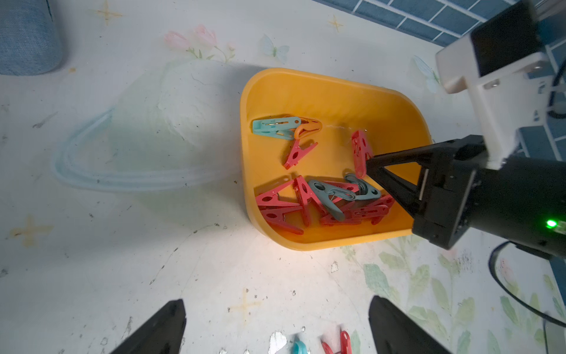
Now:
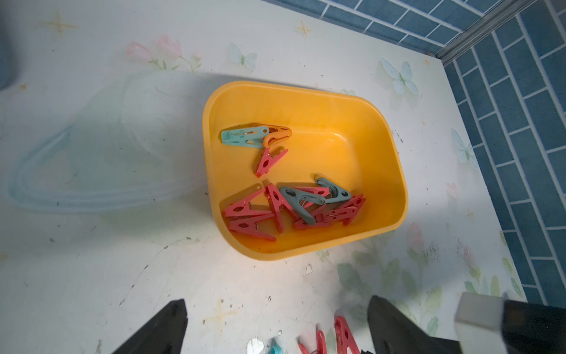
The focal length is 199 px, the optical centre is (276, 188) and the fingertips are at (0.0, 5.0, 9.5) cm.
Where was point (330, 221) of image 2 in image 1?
[359, 219]
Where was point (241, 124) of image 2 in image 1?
[271, 114]
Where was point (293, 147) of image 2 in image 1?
[322, 141]
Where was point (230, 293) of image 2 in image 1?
[255, 283]
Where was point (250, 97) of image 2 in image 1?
[284, 86]
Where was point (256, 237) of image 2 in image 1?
[283, 228]
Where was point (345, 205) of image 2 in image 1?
[375, 203]
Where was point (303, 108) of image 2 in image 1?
[336, 100]
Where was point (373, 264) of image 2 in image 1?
[401, 268]
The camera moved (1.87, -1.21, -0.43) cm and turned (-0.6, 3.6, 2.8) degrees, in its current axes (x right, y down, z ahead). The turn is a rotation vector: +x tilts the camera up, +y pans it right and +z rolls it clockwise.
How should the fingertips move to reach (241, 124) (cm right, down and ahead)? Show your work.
Match in image 1: (271, 114)
Lens distortion: small
With the camera's turn undone = (271, 114) rotated by (0.6, -3.6, -2.8) degrees = (255, 112)
Shift in x = 255 - 241 = 14 px
Pixels from centre = 255 - 276 = -21 px
Depth = (focal length * move right - pixels from centre * move ahead) / shift = (199 * 1.87 - (-21) * (-0.43)) / 14 = (372.13 - 9.03) / 14 = 363.1 / 14 = 25.9 cm
Right of the camera ≈ -4.7 cm
Down from the camera ≈ -7.9 cm
From the fingertips = (right, down, depth) - fingertips = (-4.7, -7.9, 25.9) - (0.0, 5.0, 9.5) = (-4.7, -12.9, 16.4) cm
Between the fingers? no
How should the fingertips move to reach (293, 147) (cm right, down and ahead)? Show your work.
Match in image 1: (322, 141)
Lens distortion: small
With the camera's turn undone = (322, 141) rotated by (0.6, -3.6, -2.8) degrees = (307, 138)
Shift in x = 307 - 293 = 14 px
Pixels from centre = 307 - 276 = 31 px
Depth = (focal length * move right - pixels from centre * move ahead) / shift = (199 * 1.87 - 31 * (-0.43)) / 14 = (372.13 - (-13.33)) / 14 = 385.46 / 14 = 27.5 cm
Right of the camera ≈ 2.3 cm
Down from the camera ≈ -5.3 cm
From the fingertips = (right, down, depth) - fingertips = (2.3, -5.3, 27.5) - (0.0, 5.0, 9.5) = (2.3, -10.3, 18.0) cm
Between the fingers? no
